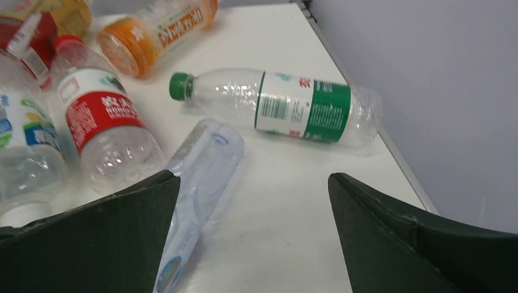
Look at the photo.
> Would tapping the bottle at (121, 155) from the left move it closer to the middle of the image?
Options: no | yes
yes
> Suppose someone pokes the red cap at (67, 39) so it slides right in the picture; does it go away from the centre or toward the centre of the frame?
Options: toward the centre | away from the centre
toward the centre
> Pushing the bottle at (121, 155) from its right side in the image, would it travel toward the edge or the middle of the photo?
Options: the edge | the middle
the edge
